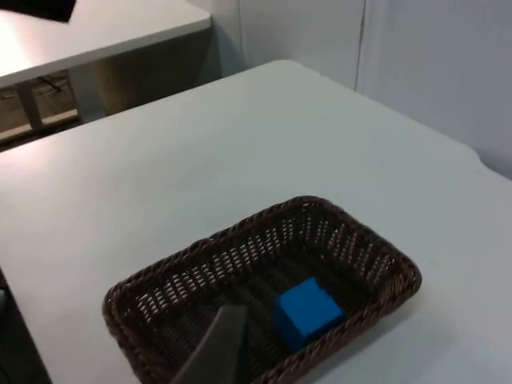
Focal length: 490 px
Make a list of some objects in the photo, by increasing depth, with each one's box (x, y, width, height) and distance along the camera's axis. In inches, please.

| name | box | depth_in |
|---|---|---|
| blue cube | [274, 278, 70, 74] | 18.6 |
| brown wicker basket | [103, 197, 319, 187] | 20.9 |

